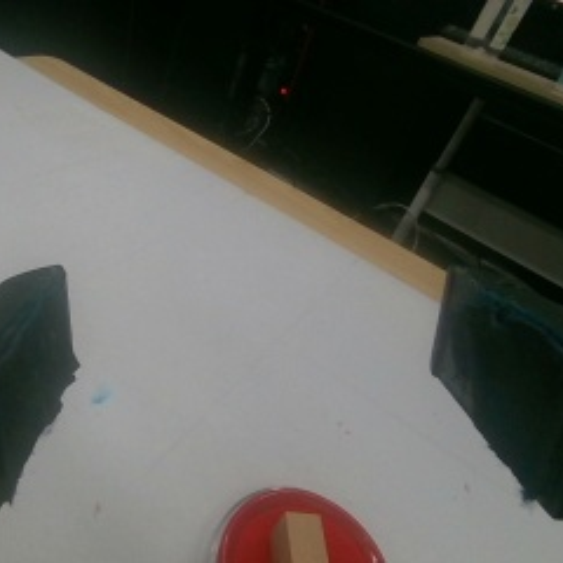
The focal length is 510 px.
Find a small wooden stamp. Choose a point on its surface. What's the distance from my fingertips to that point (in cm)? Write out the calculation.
Where the fingertips would meet: at (253, 311), depth ≈ 11.2 cm
Small wooden stamp: at (301, 540), depth ≈ 19.3 cm
Ahead = object depth - fingertip depth = 19.3 - 11.2 = 8.1 cm
Right of the fingertips ≈ 2.5 cm
Down from the fingertips ≈ 9.2 cm
Distance = √(ahead² + right² + down²) = √(8.1² + 2.5² + 9.2²) = 12.5 cm
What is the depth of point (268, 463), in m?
0.261
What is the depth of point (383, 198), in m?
1.691
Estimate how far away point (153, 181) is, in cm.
45.5
